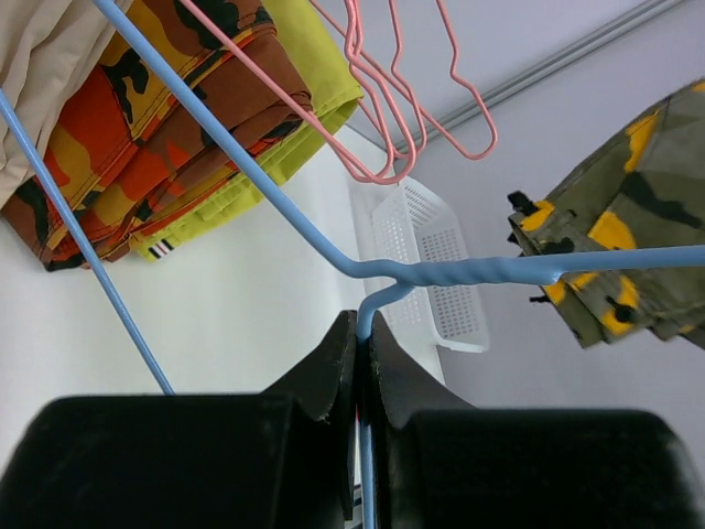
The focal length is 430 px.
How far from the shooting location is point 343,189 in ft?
2.817

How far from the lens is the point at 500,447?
3.1cm

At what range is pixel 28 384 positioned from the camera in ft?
1.124

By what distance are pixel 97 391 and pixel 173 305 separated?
117 millimetres

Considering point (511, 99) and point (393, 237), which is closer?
point (393, 237)

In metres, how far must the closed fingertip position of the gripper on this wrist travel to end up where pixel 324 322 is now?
0.528

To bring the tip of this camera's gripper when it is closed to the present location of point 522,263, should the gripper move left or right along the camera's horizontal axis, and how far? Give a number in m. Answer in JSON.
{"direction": "right", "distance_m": 0.037}

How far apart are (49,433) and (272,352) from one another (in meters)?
0.547

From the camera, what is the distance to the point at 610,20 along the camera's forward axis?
86.0 cm

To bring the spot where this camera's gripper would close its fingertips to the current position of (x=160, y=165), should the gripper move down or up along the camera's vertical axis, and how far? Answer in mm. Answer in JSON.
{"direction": "up", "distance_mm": 94}

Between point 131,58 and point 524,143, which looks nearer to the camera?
point 131,58

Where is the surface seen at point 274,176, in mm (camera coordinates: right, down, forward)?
(-89, -94, 458)

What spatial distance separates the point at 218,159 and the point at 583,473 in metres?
0.330

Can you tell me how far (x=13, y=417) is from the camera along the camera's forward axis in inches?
12.95

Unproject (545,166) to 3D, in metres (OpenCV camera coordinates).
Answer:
(0.410, -0.215, 0.936)

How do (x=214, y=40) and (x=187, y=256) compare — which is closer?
(x=214, y=40)

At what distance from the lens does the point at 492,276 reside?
0.326ft

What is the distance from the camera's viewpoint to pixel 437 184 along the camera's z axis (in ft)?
3.570

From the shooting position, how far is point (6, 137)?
12.41 inches

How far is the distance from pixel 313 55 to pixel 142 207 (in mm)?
193

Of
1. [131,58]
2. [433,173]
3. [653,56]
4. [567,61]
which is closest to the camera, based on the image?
[131,58]

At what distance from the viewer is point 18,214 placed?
0.360 meters

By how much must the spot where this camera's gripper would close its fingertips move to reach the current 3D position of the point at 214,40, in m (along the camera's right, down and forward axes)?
(-0.099, -0.172, 0.141)

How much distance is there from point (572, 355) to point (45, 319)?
860 mm

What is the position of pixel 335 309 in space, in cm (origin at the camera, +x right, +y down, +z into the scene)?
(-3.7, 7.2, 70.6)

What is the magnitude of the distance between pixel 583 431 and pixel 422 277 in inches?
2.94

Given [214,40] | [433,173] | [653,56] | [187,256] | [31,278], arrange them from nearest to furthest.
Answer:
[214,40]
[31,278]
[187,256]
[653,56]
[433,173]
